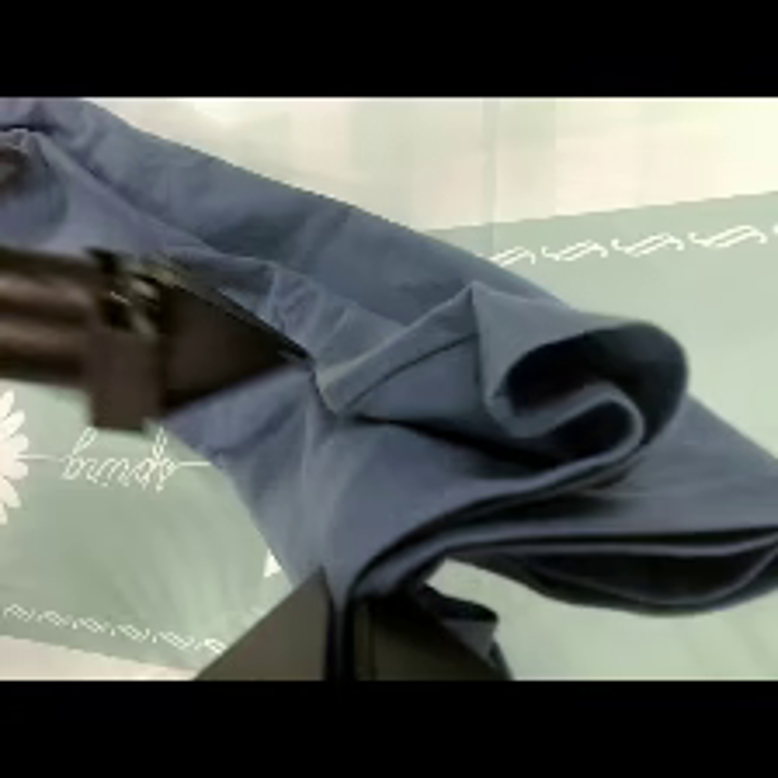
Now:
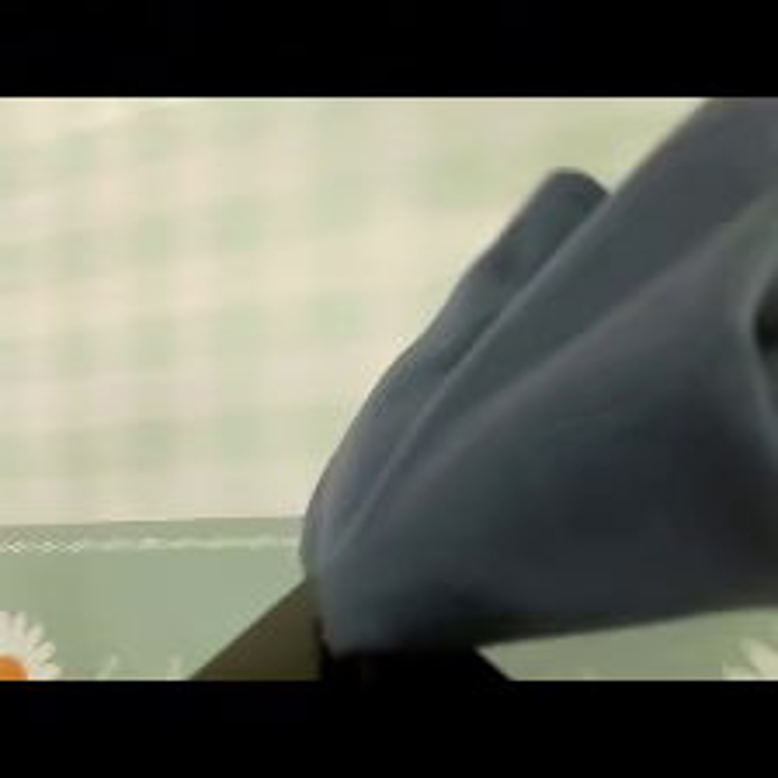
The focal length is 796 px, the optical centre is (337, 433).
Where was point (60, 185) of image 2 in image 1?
out of view
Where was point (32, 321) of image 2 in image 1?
out of view
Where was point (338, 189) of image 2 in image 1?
out of view
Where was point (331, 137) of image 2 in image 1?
out of view
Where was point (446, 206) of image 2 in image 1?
out of view
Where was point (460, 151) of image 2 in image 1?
out of view
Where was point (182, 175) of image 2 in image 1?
out of view
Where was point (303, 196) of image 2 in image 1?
out of view
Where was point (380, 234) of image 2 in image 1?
out of view
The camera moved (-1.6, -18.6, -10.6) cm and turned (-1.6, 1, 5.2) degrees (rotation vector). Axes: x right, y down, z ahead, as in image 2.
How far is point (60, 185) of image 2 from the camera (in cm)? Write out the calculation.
Match in image 1: out of view, so can't triangulate
Depth: about 66.0 cm
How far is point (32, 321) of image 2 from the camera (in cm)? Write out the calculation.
Match in image 1: out of view, so can't triangulate
Depth: about 68.0 cm
